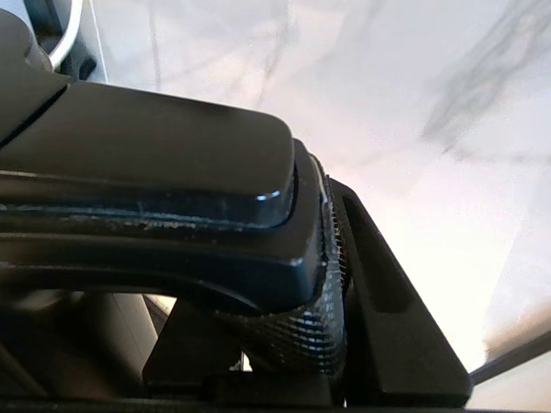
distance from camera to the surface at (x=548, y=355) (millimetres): 274
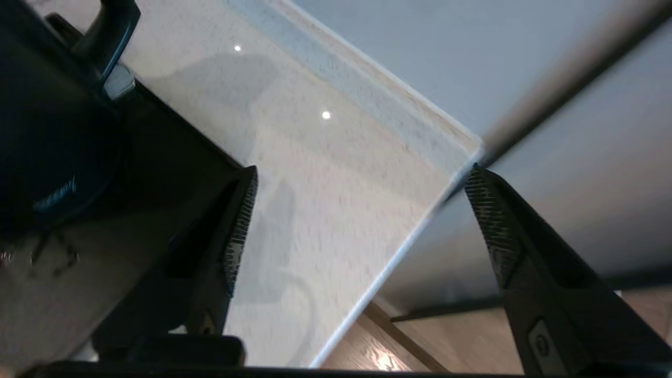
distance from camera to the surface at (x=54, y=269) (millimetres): 227
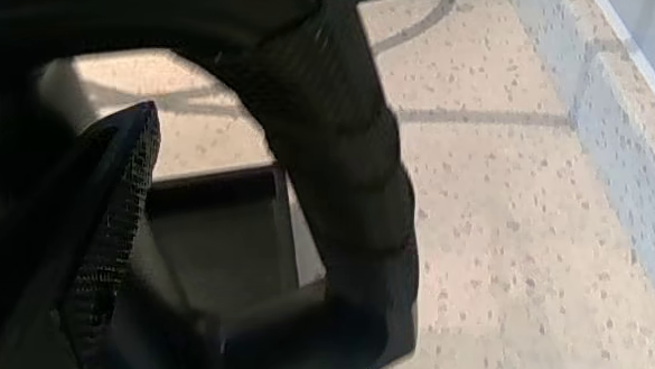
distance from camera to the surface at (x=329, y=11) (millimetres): 97
